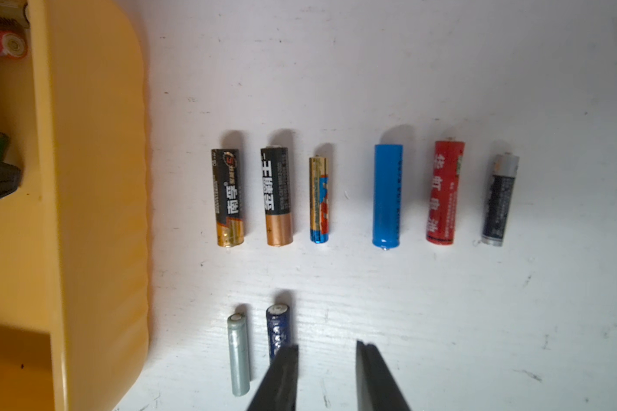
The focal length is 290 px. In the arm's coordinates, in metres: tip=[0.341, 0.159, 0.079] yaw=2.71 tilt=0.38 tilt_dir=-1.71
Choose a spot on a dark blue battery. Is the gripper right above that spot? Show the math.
Dark blue battery: pixel (388, 153)
Going straight down, the gripper lands at: (337, 279)
Offset right in the picture ≈ 0.024 m
Offset up in the picture ≈ 0.064 m
Picture right, in the arm's axes = (cos(yaw), sin(yaw)) = (cos(2.71), sin(2.71)) = (-0.908, 0.418)
Picture up, in the arm's axes = (-sin(yaw), cos(yaw)) = (-0.418, -0.908)
Move = offset right · picture right + offset up · picture up = 0.024 · (-0.908, 0.418) + 0.064 · (-0.418, -0.908) = (-0.049, -0.048) m
Goal = tip + move = (0.341, 0.159) + (-0.049, -0.048) = (0.292, 0.111) m
Length of the move = √((-0.049)² + (-0.048)²) = 0.069 m
Lined up (within 0.02 m)? 0.069 ≥ 0.02, so no
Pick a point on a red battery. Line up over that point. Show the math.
Red battery: pixel (448, 149)
Going straight down, the gripper lands at: (337, 279)
Offset right in the picture ≈ 0.051 m
Offset up in the picture ≈ 0.065 m
Picture right, in the arm's axes = (cos(yaw), sin(yaw)) = (cos(2.71), sin(2.71)) = (-0.908, 0.418)
Picture up, in the arm's axes = (-sin(yaw), cos(yaw)) = (-0.418, -0.908)
Move = offset right · picture right + offset up · picture up = 0.051 · (-0.908, 0.418) + 0.065 · (-0.418, -0.908) = (-0.073, -0.038) m
Goal = tip + move = (0.341, 0.159) + (-0.073, -0.038) = (0.268, 0.121) m
Length of the move = √((-0.073)² + (-0.038)²) = 0.082 m
Lined up already (within 0.02 m)? 0.082 ≥ 0.02, so no
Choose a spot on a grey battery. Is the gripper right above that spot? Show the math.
Grey battery: pixel (506, 164)
Going straight down, the gripper lands at: (337, 279)
Offset right in the picture ≈ 0.079 m
Offset up in the picture ≈ 0.060 m
Picture right, in the arm's axes = (cos(yaw), sin(yaw)) = (cos(2.71), sin(2.71)) = (-0.908, 0.418)
Picture up, in the arm's axes = (-sin(yaw), cos(yaw)) = (-0.418, -0.908)
Move = offset right · picture right + offset up · picture up = 0.079 · (-0.908, 0.418) + 0.060 · (-0.418, -0.908) = (-0.097, -0.021) m
Goal = tip + move = (0.341, 0.159) + (-0.097, -0.021) = (0.244, 0.138) m
Length of the move = √((-0.097)² + (-0.021)²) = 0.099 m
Lined up (within 0.02 m)? 0.099 ≥ 0.02, so no
